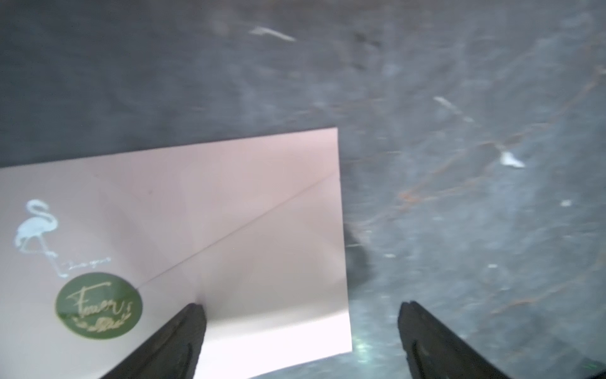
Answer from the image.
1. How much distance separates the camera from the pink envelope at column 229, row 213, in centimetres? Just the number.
8.9
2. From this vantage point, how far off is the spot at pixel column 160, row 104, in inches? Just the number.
3.0
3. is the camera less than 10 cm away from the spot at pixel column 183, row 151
yes
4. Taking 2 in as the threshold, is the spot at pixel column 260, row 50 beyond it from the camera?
yes
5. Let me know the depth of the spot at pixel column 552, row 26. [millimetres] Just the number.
100
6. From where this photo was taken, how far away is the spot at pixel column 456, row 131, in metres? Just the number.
0.102
